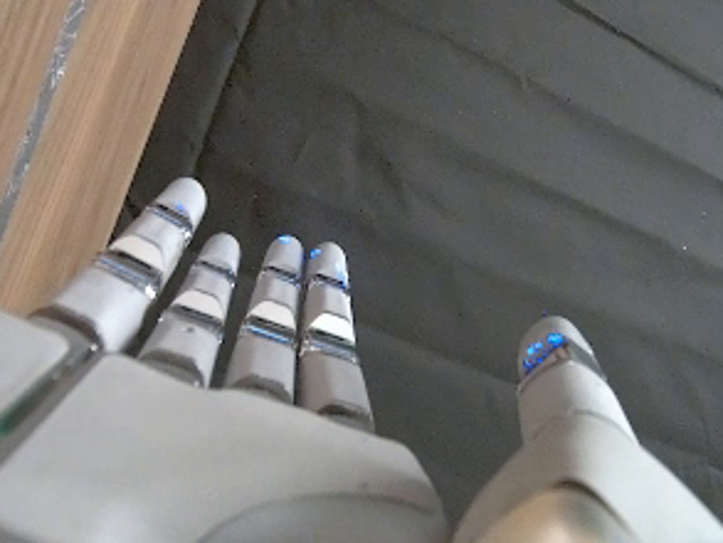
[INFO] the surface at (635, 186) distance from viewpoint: 623mm
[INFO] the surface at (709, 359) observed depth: 669mm
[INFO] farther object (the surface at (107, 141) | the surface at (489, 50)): the surface at (489, 50)
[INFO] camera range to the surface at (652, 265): 639mm
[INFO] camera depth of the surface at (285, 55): 544mm
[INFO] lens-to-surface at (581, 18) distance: 588mm
